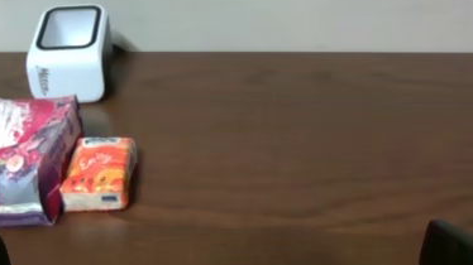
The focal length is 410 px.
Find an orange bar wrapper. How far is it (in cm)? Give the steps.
Pixel: (104, 159)
Opposite edges: (67, 174), (130, 174)
Size in pixels = 130 - 67 = 63 px
True size ≈ 5.2 cm
Distance = focal length · true size / size in pixels = 410 · 5.2 / 63 = 33.8 cm
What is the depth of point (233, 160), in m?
0.390
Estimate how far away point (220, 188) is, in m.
0.357
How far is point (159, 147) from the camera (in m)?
0.413
